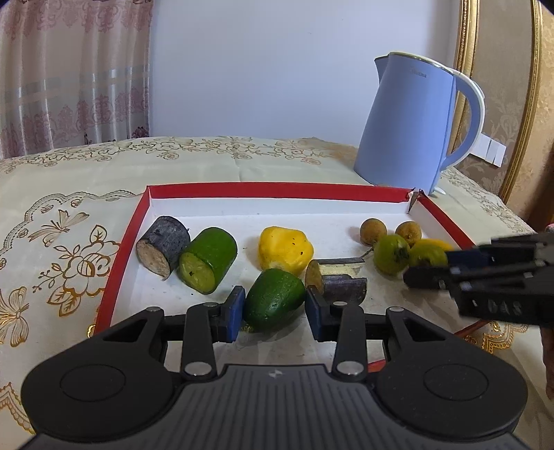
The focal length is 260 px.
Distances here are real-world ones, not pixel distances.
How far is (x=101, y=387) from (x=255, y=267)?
0.521 ft

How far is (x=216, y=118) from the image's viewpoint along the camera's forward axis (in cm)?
102.0

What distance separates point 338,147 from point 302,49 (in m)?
0.554

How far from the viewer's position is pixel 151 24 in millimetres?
792

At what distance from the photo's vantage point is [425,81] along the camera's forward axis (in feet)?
0.950

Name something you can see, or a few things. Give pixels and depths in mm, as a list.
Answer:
- patterned tablecloth (69, 215): 223 mm

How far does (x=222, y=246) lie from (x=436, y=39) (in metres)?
1.033

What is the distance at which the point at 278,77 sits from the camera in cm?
87.4

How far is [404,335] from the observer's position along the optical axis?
7.2 cm

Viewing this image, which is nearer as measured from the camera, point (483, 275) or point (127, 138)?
point (483, 275)

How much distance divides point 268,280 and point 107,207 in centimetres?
21.7

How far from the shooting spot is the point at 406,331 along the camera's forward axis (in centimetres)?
7.5

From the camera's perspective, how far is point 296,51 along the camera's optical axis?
799mm

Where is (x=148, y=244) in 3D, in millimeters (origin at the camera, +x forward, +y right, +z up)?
(161, -86, -9)

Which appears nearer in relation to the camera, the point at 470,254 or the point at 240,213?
the point at 470,254

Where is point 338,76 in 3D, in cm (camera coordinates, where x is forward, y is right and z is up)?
(81.9, 23.6, 57.1)

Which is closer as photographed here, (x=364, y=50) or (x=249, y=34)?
(x=364, y=50)

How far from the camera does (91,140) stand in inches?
32.96
